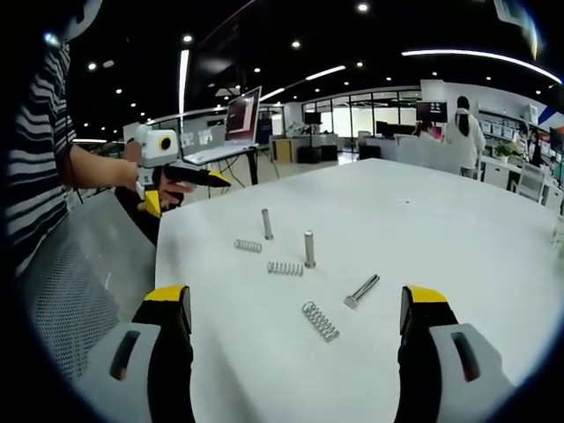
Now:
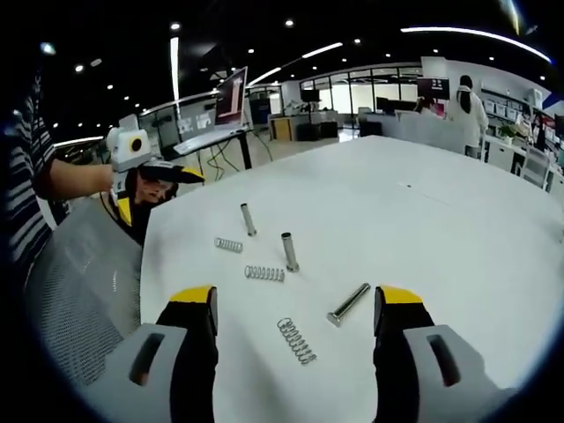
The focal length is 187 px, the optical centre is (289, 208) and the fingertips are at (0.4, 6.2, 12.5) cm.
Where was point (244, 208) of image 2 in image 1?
[265, 213]
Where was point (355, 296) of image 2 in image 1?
[367, 284]
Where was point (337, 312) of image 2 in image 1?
[354, 295]
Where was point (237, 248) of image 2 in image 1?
[257, 249]
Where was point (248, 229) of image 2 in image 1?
[266, 233]
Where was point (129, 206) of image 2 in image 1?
[158, 199]
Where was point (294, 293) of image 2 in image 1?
[313, 285]
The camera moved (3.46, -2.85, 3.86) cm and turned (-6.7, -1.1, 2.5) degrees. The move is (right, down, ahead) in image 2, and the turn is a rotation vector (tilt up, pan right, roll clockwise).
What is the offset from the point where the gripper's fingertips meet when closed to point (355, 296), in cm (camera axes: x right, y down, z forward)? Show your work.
In image 1: (367, 284)
Lens distortion: noticeable, but triangulation still works here
Without the rotation = (367, 284) rotated by (6.7, 1.1, -2.5) degrees = (371, 257)
Disparity in y = 257 - 296 = -39 px
Pixels from centre = 257 - 208 = 49 px
Depth = (focal length * move down - pixels from centre * move ahead) / disparity = (187 * (-2.85) - 49 * 3.86) / (-39) = (-532.95 - 189.14) / (-39) = -722.09 / (-39) = 18.5 cm
Right of the camera ~ 7.4 cm
Down from the camera ~ 9.8 cm
Offset = (right, down, depth) - fingertips = (7.4, 9.8, 18.5) - (0.4, 6.2, 12.5) = (7.0, 3.6, 6.0) cm
Between the fingers? no
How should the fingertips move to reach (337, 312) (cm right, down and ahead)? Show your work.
In image 1: (354, 295)
Lens distortion: noticeable, but triangulation still works here
Without the rotation = (354, 295) rotated by (6.7, 1.1, -2.5) degrees = (358, 267)
Disparity in y = 267 - 312 = -45 px
Pixels from centre = 267 - 208 = 59 px
Depth = (focal length * move down - pixels from centre * move ahead) / disparity = (187 * (-2.85) - 59 * 3.86) / (-45) = (-532.95 - 227.74) / (-45) = -760.69 / (-45) = 16.9 cm
Right of the camera ~ 5.1 cm
Down from the camera ~ 10.8 cm
Offset = (right, down, depth) - fingertips = (5.1, 10.8, 16.9) - (0.4, 6.2, 12.5) = (4.7, 4.6, 4.4) cm
Between the fingers? no
